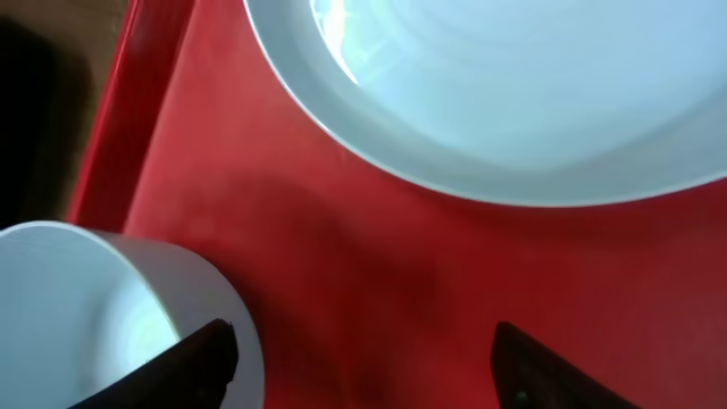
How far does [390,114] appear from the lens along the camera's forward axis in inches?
4.96

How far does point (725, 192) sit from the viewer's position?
100 mm

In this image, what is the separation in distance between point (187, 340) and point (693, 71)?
14.5cm

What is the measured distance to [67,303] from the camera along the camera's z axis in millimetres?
147

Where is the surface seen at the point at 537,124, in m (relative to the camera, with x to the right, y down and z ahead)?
(0.054, -0.024, 0.112)

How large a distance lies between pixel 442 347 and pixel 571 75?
0.094 m

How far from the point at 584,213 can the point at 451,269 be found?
43mm

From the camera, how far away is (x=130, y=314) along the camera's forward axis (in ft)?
0.505

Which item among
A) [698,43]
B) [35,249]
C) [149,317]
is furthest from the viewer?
[149,317]

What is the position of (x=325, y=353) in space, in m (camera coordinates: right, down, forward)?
(-0.013, 0.055, 0.134)

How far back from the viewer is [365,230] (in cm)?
13.0

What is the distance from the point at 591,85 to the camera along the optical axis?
108 mm

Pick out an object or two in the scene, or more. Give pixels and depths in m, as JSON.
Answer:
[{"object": "large pale blue plate", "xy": [511, 80], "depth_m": 0.115}, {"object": "pale blue bowl", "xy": [68, 307], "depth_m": 0.147}]

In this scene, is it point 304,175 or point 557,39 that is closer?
point 557,39

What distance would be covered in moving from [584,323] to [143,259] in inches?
5.32

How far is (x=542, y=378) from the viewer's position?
68mm

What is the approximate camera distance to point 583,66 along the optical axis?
10.9 cm

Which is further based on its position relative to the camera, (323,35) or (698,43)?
(323,35)
